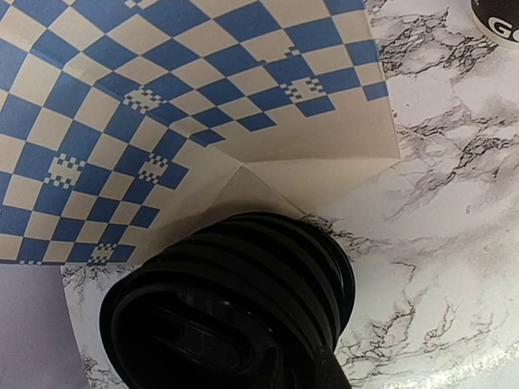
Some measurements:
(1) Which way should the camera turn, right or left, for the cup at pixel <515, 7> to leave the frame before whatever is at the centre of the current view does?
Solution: left
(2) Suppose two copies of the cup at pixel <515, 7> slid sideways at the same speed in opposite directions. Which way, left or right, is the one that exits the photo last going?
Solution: left
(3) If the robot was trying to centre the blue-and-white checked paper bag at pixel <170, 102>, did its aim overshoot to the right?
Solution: yes
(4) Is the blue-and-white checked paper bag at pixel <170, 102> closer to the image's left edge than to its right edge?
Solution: yes
